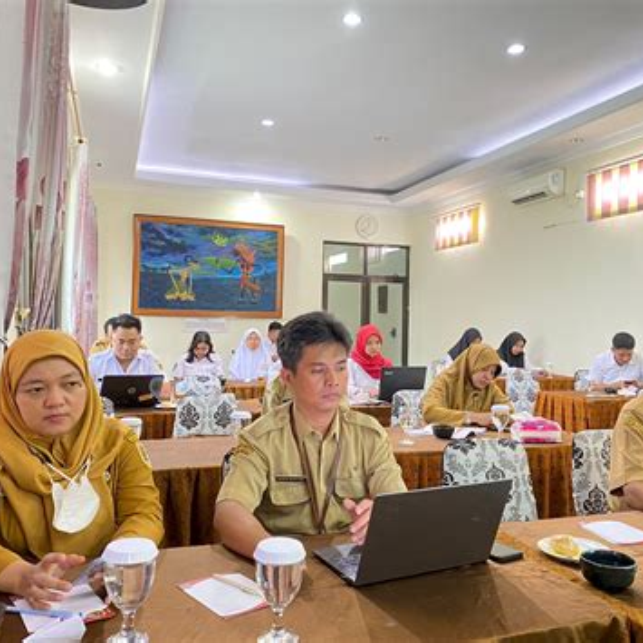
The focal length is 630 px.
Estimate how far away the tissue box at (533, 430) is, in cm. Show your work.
Edges: (510, 430), (562, 430)
Physical span parallel to the image plane ≈ 25.8 cm
Span in the image = 562 − 510 = 52 px
Distance = focal length × physical span ÷ span in the image = 630 × 25.8 ÷ 52 = 312.6 cm
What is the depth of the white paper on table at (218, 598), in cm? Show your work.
Edges: (180, 586), (265, 606)
Physical span parallel to the image plane ≈ 16.7 cm
Span in the image = √((265 − 180)² + (606 − 586)²) = 87 px
Distance = focal length × physical span ÷ span in the image = 630 × 16.7 ÷ 87 = 120.9 cm
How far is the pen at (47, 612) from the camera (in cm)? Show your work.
Edges: (4, 608), (80, 616)
Physical span parallel to the image plane ≈ 13.8 cm
Span in the image = √((80 − 4)² + (616 − 608)²) = 76 px
Distance = focal length × physical span ÷ span in the image = 630 × 13.8 ÷ 76 = 114.4 cm
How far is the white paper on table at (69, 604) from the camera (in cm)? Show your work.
Edges: (21, 616), (98, 596)
Physical span parallel to the image plane ≈ 14.7 cm
Span in the image = √((98 − 21)² + (616 − 596)²) = 80 px
Distance = focal length × physical span ÷ span in the image = 630 × 14.7 ÷ 80 = 115.8 cm
